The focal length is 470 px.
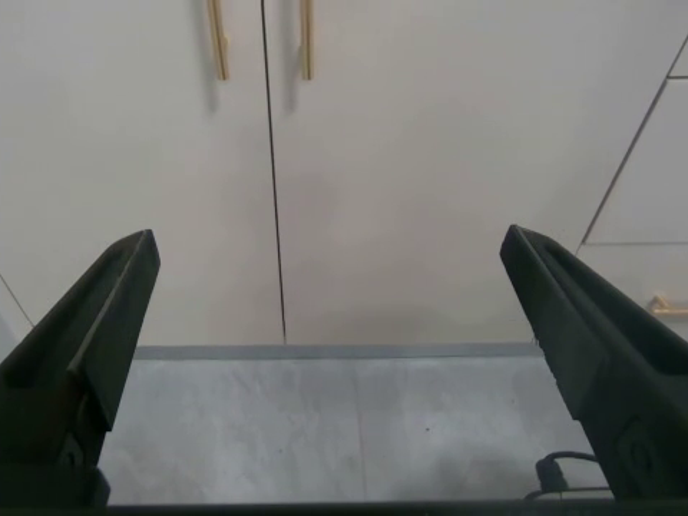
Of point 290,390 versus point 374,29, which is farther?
point 290,390

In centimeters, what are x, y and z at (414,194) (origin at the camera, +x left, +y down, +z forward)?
(-8.2, -7.7, 58.1)

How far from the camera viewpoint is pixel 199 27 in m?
0.429

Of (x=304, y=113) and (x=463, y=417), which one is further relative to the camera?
(x=463, y=417)

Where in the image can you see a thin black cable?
(553,462)

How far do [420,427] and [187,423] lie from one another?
38.5 cm

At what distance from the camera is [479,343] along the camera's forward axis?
0.790 m

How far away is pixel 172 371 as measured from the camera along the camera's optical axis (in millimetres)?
821

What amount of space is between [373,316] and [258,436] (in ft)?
0.894

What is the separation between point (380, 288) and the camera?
68.8cm

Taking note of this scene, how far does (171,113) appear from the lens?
48.2cm

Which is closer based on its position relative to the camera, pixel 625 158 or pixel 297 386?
pixel 625 158

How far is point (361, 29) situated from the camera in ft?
1.467

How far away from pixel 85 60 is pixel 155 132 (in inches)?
3.68

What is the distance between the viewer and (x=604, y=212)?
622 mm

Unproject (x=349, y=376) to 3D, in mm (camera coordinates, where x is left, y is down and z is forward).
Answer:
(-4, 211, 845)

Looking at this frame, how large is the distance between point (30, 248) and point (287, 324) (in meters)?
0.373

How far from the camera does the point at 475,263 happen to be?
0.669 m
